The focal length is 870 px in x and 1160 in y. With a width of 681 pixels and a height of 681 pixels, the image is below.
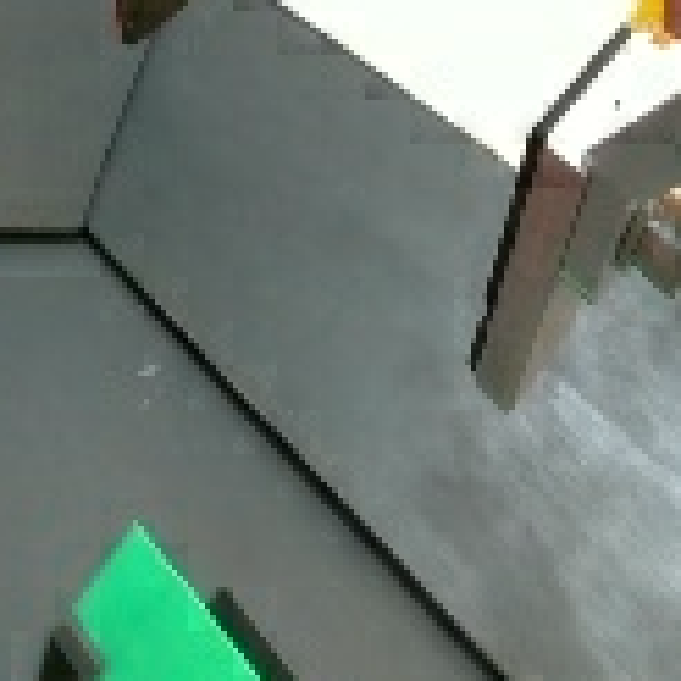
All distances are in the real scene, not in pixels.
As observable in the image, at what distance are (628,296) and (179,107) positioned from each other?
31.3 cm

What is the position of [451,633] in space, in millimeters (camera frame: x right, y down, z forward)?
(55, 111, 444)

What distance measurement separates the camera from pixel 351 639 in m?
0.404

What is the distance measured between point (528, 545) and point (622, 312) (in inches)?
4.72

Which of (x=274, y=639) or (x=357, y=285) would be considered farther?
(x=357, y=285)

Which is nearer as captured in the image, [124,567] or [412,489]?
[124,567]

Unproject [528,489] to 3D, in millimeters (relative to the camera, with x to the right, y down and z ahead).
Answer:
(97, 58, 462)

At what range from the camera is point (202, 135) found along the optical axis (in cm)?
59.5

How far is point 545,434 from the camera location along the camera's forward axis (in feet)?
1.556

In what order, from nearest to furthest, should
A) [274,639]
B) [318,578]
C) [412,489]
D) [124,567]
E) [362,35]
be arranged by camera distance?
[124,567], [274,639], [318,578], [412,489], [362,35]

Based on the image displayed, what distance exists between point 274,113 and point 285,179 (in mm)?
46

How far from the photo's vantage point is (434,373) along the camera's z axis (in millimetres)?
497

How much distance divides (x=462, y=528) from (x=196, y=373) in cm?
17.0

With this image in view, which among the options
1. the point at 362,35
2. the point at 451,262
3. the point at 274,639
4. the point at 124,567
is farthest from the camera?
the point at 362,35

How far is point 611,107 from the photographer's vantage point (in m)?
0.104

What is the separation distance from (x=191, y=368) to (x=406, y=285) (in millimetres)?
135

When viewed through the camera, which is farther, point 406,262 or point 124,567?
point 406,262

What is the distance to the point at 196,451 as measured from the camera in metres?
0.456

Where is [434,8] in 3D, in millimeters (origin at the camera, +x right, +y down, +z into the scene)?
(68, -183, 641)

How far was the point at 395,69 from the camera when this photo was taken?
0.652 meters

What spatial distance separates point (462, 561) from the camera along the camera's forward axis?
45.0 cm

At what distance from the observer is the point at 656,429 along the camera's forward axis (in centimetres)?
46.9
